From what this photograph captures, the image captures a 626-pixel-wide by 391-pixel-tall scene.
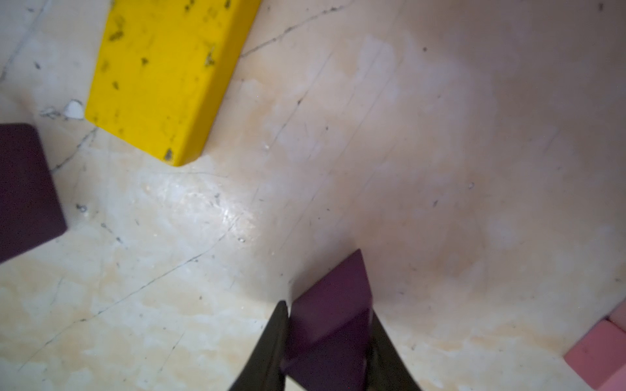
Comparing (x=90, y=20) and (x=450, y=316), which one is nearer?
(x=90, y=20)

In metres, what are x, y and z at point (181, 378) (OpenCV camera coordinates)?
(-0.068, 0.089, 0.113)

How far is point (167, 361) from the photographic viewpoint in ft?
0.360

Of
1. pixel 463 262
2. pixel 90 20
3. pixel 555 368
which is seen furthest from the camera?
pixel 555 368

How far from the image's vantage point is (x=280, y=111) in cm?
8.0

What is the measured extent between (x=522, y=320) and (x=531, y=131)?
8.8 cm

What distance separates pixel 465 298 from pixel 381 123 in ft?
0.292

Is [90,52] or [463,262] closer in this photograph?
[90,52]

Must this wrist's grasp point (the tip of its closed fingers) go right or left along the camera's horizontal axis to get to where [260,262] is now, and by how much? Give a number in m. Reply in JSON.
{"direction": "left", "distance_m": 0.023}

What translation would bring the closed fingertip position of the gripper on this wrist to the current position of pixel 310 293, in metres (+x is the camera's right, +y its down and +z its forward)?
(-0.001, -0.010, 0.001)

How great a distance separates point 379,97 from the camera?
0.080 metres

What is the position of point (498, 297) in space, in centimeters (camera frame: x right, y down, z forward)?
(9.0, 4.7, 10.6)

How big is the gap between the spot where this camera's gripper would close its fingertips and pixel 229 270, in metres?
0.042

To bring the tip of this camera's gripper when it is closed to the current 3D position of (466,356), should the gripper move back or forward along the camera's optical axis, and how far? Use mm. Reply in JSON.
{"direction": "forward", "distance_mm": 21}

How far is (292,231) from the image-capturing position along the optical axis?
0.305ft

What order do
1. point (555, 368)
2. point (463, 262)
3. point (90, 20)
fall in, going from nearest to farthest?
point (90, 20), point (463, 262), point (555, 368)

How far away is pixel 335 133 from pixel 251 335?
0.318 feet

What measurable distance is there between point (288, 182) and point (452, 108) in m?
0.067

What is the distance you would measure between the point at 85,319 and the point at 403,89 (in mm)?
167

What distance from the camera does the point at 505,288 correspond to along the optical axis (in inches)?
4.12

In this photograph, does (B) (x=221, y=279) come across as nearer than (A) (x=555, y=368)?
Yes

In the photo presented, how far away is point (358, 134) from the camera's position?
3.27 inches

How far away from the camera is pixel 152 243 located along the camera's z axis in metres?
0.092

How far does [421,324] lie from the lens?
0.357 feet

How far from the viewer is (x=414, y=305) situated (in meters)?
0.106

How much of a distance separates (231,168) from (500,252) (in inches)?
4.81

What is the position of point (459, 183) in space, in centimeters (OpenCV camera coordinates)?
(6.0, -0.4, 9.0)
